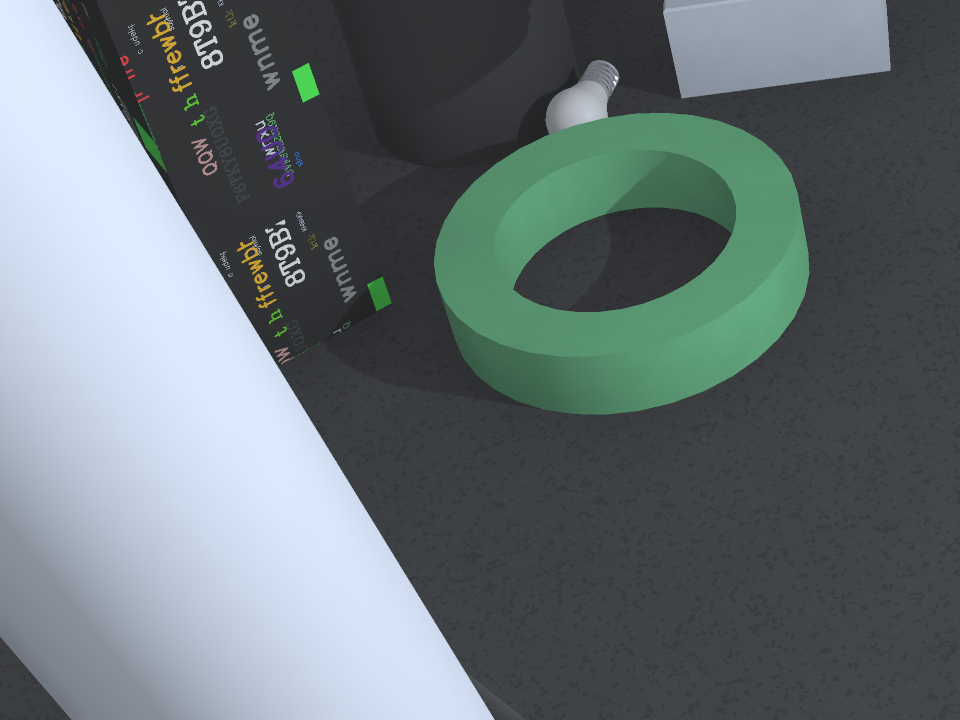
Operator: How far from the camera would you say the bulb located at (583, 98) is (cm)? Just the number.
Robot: 76.7
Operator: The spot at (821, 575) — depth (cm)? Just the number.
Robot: 61.9
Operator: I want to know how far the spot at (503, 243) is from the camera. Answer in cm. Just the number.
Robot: 72.6
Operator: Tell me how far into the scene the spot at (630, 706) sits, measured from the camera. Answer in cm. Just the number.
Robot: 60.1
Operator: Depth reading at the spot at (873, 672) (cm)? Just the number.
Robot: 59.1
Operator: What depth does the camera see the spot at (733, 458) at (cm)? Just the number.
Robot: 65.8
